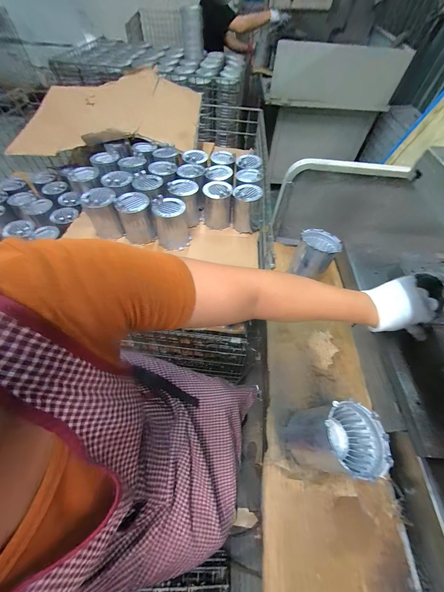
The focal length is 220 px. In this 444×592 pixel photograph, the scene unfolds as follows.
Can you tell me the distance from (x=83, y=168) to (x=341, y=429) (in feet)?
3.02

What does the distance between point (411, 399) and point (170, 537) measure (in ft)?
1.60

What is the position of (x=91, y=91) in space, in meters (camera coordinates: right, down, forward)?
(-0.621, -0.973, 1.069)

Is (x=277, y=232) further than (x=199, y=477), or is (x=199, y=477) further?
(x=277, y=232)

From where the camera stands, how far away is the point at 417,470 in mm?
388

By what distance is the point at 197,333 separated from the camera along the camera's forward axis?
2.789 ft

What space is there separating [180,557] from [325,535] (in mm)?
277

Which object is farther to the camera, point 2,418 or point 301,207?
point 301,207

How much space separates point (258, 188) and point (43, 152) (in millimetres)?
805

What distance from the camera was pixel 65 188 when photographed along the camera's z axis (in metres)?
0.85

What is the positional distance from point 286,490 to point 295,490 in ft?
0.04

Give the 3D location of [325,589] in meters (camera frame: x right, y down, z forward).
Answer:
(0.141, 0.400, 0.306)

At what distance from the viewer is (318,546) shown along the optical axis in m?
0.33

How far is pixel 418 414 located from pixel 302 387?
0.18m

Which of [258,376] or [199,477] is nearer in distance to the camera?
[199,477]

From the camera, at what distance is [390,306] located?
15.15 inches

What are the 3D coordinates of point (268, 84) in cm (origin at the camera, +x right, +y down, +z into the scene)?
(30.7, -140.4, 149.4)

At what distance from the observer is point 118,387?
0.888 feet

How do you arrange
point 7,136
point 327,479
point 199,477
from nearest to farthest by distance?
1. point 327,479
2. point 199,477
3. point 7,136

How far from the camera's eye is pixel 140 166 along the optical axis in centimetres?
71.1

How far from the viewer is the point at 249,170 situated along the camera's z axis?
29.27 inches

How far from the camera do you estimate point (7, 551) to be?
17.1 cm

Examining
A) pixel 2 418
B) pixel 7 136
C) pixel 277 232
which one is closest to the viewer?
pixel 2 418
